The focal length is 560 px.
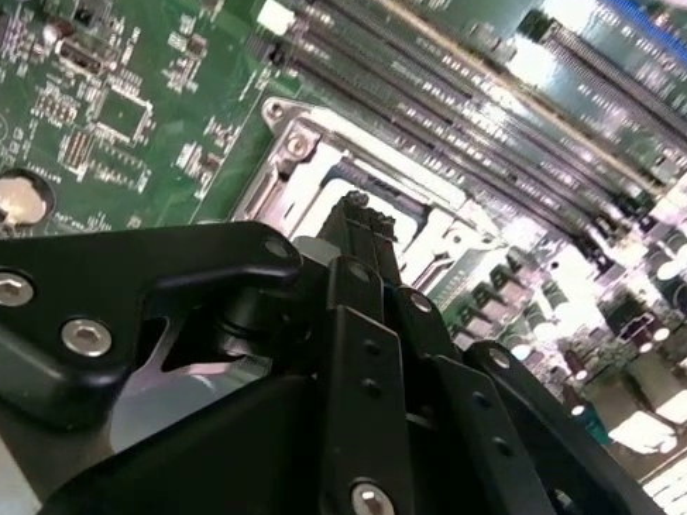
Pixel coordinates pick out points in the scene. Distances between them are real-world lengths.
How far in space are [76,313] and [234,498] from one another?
0.032m

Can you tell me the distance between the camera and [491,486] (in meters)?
0.074

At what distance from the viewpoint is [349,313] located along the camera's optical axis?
9.8cm

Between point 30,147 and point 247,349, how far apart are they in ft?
0.470

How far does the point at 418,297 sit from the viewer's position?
0.129 metres

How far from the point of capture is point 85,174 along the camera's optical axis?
0.204 m

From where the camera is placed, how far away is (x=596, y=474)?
0.094 meters

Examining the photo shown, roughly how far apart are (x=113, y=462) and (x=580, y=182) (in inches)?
7.50

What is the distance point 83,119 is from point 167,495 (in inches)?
6.69

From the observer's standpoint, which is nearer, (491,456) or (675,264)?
(491,456)

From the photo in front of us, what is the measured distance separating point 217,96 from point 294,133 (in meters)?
0.029

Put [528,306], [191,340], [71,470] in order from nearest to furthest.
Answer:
[71,470] < [191,340] < [528,306]

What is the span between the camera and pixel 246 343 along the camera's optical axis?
10.8cm

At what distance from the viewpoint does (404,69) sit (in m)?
0.185

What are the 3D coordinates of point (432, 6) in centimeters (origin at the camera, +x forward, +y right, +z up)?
(17.7, 2.8, 7.8)

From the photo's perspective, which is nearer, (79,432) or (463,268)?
(79,432)

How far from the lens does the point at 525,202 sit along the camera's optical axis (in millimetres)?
211

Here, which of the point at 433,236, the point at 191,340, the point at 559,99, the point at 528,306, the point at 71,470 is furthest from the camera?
the point at 528,306

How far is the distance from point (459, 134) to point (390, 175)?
0.027m

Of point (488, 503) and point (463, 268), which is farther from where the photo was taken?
point (463, 268)

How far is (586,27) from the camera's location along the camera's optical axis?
182 millimetres

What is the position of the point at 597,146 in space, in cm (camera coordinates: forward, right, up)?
(20.1, 8.8, 3.9)

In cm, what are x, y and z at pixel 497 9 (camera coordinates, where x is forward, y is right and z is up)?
(17.9, 4.8, 7.8)
